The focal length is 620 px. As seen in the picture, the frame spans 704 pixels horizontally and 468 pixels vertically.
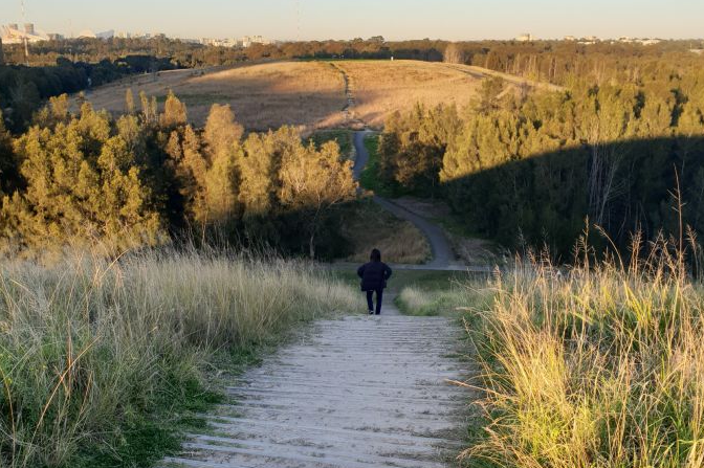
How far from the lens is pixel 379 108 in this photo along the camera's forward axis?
72579 mm

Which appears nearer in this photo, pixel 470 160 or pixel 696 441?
pixel 696 441

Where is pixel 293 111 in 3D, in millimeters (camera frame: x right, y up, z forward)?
(-6378, 13444, 68157)

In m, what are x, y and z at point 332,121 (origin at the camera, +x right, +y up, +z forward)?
(-2.05, 11.85, 65.65)

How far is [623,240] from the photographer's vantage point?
3954cm

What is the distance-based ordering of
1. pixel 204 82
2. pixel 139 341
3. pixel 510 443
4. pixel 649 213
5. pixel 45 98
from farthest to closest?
1. pixel 204 82
2. pixel 45 98
3. pixel 649 213
4. pixel 139 341
5. pixel 510 443

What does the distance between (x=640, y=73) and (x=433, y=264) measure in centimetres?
4157

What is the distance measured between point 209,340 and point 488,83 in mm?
46018

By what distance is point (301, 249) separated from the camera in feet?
118

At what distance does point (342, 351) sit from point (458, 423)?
8.05 ft

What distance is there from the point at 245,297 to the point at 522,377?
3.66m

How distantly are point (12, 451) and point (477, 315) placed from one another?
4755 mm

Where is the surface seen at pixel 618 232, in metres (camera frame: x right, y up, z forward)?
(17.71, 0.07, 40.92)

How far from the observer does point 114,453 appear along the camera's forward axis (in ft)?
11.1

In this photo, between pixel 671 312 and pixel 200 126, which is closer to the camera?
pixel 671 312

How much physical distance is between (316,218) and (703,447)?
109ft

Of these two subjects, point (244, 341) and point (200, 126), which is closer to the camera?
point (244, 341)

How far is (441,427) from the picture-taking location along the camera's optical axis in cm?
377

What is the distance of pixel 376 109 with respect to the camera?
72268 millimetres

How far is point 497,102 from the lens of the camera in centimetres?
4818

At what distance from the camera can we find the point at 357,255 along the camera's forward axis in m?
37.3

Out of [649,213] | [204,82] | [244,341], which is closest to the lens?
[244,341]

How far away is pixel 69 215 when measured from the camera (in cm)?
3233
